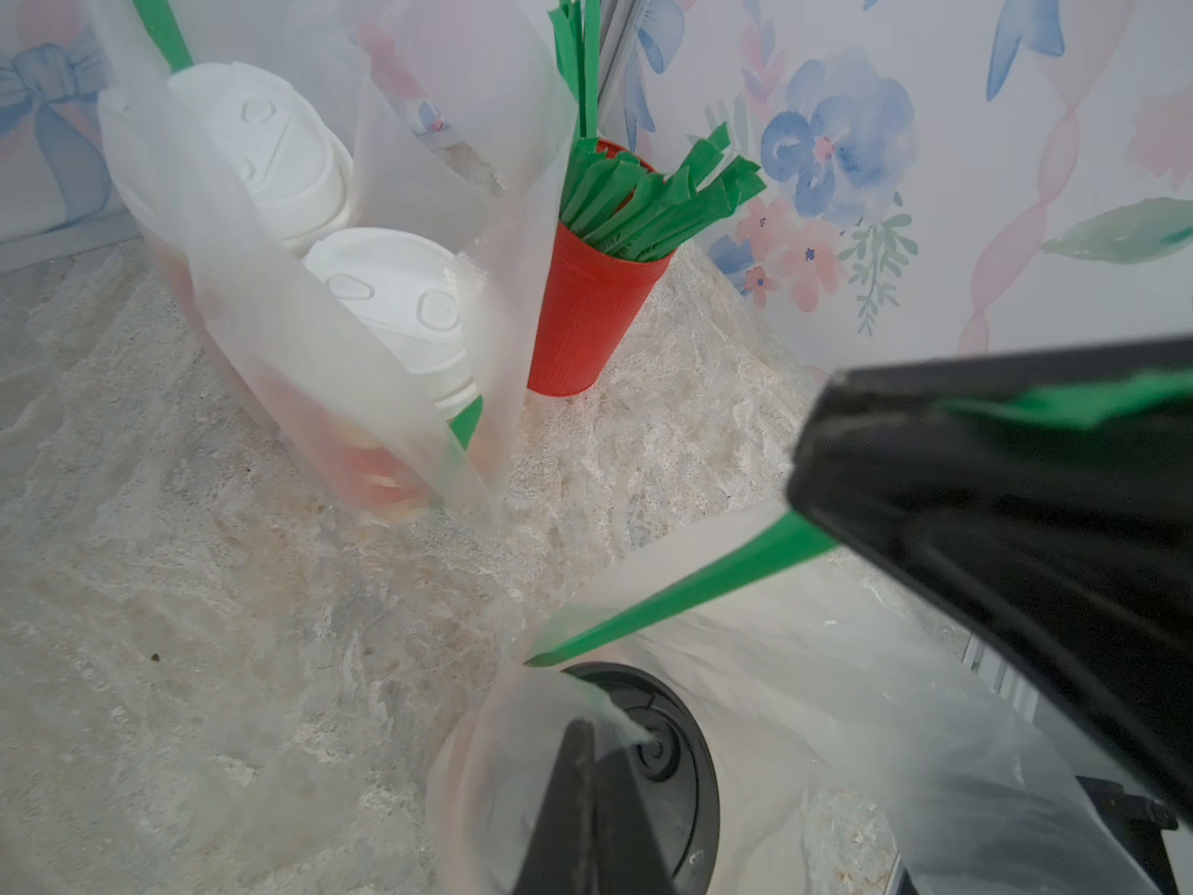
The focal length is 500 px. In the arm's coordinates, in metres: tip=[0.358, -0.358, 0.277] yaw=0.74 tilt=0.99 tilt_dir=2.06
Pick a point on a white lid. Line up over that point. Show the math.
White lid: at (381, 268)
Going straight down, the gripper lands at: (451, 734)
Offset right in the image ≈ -0.069 m
Offset up in the image ≈ 0.156 m
Image right, in the arm's axes = (cos(yaw), sin(yaw)) = (cos(0.74), sin(0.74)) = (0.738, 0.674)
Image up, in the arm's axes = (-sin(yaw), cos(yaw)) = (-0.674, 0.738)
Move = offset right · image right + offset up · image up = -0.069 · (0.738, 0.674) + 0.156 · (-0.674, 0.738) = (-0.156, 0.069) m
Target = tip + move = (0.358, -0.358) + (-0.156, 0.069) = (0.202, -0.289) m
Distance to move = √((-0.156)² + 0.069²) = 0.171 m
Lined up before moving (within 0.02 m)? 0.171 ≥ 0.02, so no
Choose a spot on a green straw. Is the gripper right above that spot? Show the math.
Green straw: at (177, 60)
Going straight down, the gripper lands at: (451, 734)
Offset right in the image ≈ -0.165 m
Offset up in the image ≈ 0.240 m
Image right, in the arm's axes = (cos(yaw), sin(yaw)) = (cos(0.74), sin(0.74)) = (0.738, 0.674)
Image up, in the arm's axes = (-sin(yaw), cos(yaw)) = (-0.674, 0.738)
Move = offset right · image right + offset up · image up = -0.165 · (0.738, 0.674) + 0.240 · (-0.674, 0.738) = (-0.284, 0.066) m
Target = tip + move = (0.358, -0.358) + (-0.284, 0.066) = (0.074, -0.292) m
Distance to move = √((-0.284)² + 0.066²) = 0.292 m
Lined up (within 0.02 m)? 0.292 ≥ 0.02, so no
